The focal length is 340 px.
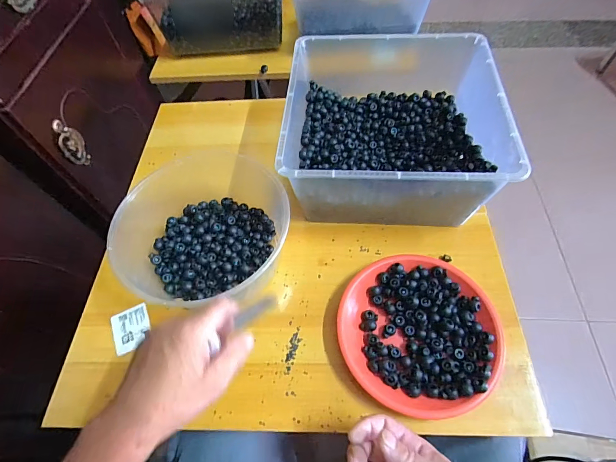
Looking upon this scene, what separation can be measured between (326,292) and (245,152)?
0.998ft

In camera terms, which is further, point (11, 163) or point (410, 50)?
point (410, 50)

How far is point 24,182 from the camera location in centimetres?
52.1

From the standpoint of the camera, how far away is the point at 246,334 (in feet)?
1.107

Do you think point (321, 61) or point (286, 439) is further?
point (321, 61)

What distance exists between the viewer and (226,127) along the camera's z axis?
64.6 cm

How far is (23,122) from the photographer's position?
0.477 meters

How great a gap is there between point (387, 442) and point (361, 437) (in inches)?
1.09

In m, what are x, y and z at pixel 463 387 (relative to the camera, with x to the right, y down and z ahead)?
(0.173, 0.174, 0.376)

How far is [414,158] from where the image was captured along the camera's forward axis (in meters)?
0.546

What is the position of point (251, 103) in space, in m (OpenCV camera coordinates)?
(-0.112, -0.253, 0.667)

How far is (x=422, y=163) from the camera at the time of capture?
54.5 centimetres

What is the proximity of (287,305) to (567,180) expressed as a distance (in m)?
1.636

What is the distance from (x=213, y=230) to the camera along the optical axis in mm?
504

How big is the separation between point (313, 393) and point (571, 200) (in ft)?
5.695

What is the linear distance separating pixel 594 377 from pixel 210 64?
118.8 cm

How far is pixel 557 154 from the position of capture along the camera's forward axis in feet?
4.857

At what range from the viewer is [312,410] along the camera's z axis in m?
0.401

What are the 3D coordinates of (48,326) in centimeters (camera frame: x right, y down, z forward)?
(-43.3, 15.9, 56.2)

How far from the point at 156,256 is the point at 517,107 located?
1650mm

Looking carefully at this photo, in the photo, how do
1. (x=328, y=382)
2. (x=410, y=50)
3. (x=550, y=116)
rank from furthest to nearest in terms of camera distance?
(x=550, y=116) → (x=410, y=50) → (x=328, y=382)

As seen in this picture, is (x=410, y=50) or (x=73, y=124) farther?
(x=410, y=50)

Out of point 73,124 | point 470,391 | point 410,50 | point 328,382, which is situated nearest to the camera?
point 470,391
